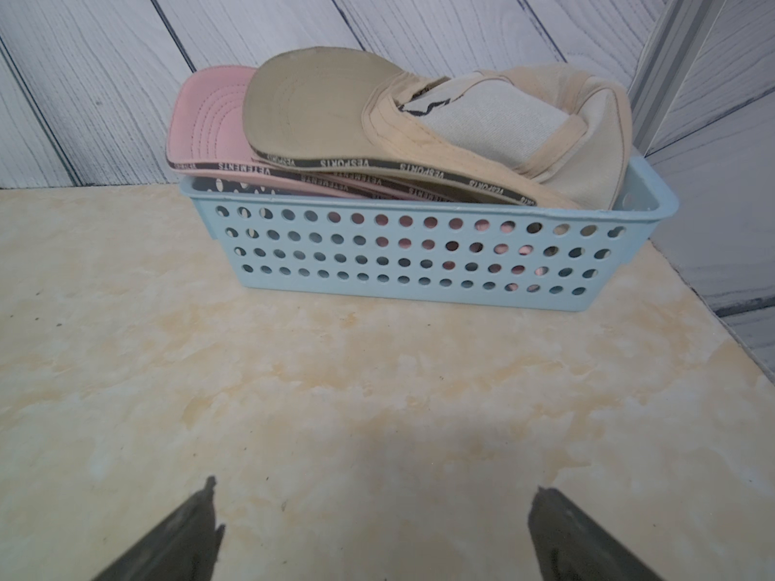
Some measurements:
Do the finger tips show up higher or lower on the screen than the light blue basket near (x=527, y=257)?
Lower.
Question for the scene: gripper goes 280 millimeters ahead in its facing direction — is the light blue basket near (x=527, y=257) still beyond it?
No.
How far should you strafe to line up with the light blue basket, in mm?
Right 92 millimeters.
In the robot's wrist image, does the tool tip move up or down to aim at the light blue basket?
Up.
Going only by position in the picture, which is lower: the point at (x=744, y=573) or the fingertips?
The point at (x=744, y=573).
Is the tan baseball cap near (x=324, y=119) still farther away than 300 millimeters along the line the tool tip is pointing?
No.
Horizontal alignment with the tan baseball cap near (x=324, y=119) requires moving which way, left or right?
Left.
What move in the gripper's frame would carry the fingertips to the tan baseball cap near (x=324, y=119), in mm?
Left 36 millimeters, up 96 millimeters, forward 173 millimeters.
